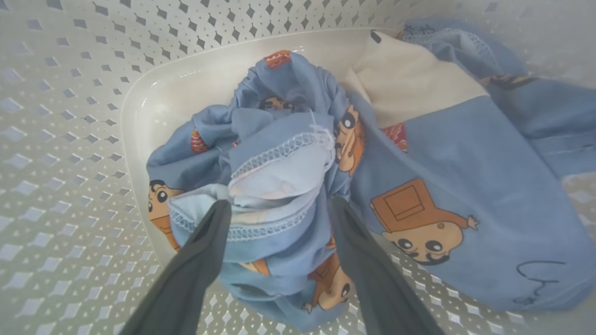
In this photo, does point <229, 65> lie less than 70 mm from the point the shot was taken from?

No

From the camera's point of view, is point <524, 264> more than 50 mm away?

Yes

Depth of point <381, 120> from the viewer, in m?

~0.141 m

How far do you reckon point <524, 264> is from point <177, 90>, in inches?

~8.5 in

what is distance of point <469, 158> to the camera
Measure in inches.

~4.5 in

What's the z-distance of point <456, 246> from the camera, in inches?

~4.9 in

